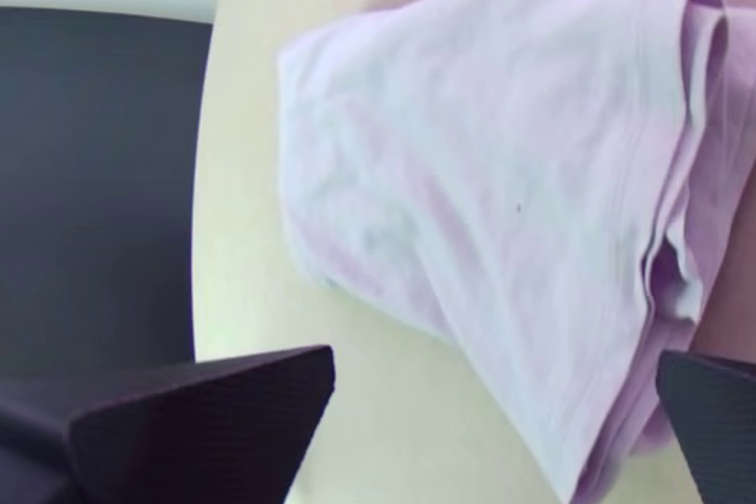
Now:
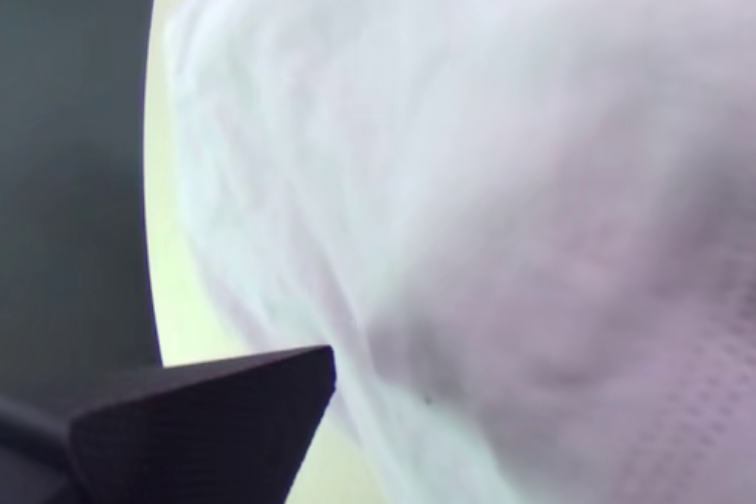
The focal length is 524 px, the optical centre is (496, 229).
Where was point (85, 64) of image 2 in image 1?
[116, 120]
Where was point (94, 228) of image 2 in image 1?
[118, 277]
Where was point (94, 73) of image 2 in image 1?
[124, 129]
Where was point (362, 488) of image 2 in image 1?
[422, 399]
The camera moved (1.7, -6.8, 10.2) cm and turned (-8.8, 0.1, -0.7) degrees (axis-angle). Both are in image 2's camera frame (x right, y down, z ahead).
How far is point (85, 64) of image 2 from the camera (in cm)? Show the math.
Same point in image 1: (116, 120)
Lens distortion: too large to triangulate
Depth by eye ≈ 113.0 cm
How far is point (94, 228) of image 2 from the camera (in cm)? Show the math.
Same point in image 1: (118, 277)
Lens distortion: too large to triangulate
Depth by eye ≈ 127.2 cm
